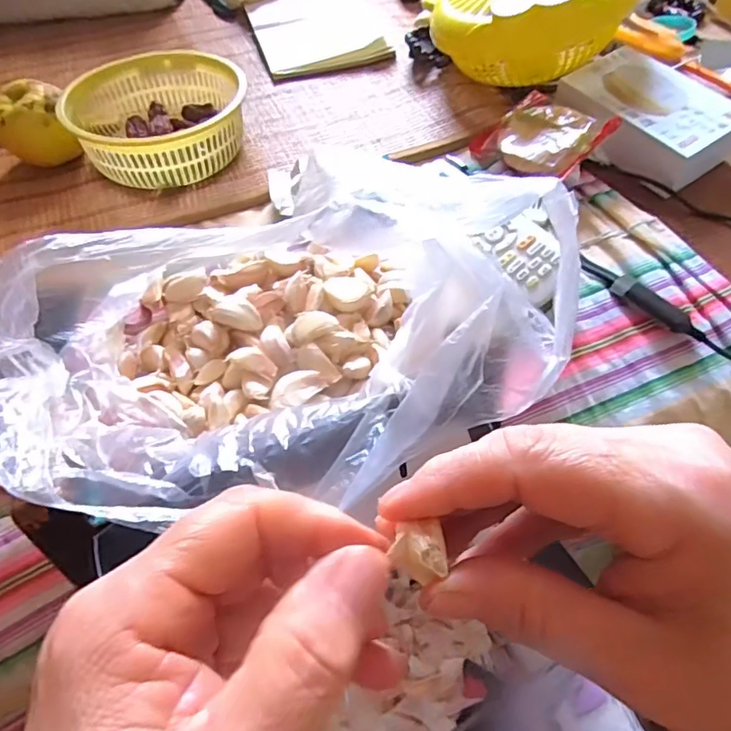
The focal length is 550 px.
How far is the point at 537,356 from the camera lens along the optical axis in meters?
0.213

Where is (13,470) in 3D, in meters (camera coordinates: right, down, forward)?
(-0.135, 0.040, 0.210)

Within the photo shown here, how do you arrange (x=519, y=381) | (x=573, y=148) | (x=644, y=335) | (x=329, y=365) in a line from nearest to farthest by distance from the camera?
(x=519, y=381) → (x=329, y=365) → (x=644, y=335) → (x=573, y=148)

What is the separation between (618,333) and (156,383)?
0.308 m

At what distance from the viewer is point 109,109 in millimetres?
516

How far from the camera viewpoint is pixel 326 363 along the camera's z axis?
33.9cm

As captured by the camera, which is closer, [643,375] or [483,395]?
[483,395]

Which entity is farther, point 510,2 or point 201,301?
point 510,2

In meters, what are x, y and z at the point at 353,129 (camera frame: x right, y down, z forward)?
(-0.011, -0.221, 0.514)

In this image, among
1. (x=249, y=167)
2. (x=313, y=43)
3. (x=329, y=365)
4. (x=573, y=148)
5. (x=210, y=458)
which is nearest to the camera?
(x=210, y=458)

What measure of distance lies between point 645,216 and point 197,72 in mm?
415

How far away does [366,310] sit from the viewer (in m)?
0.372

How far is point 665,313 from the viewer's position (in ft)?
1.230

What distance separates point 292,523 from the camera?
0.488ft

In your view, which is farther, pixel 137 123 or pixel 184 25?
pixel 184 25

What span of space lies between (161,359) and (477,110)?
1.223ft

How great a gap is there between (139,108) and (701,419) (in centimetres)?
54.3

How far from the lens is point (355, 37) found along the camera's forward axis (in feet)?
2.037

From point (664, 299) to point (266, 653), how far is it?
37.2 cm

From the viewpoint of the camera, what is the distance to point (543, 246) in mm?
379

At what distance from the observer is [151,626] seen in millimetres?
124

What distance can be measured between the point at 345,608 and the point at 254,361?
8.72 inches

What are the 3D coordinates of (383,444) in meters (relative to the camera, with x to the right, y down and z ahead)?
(0.007, 0.032, 0.220)
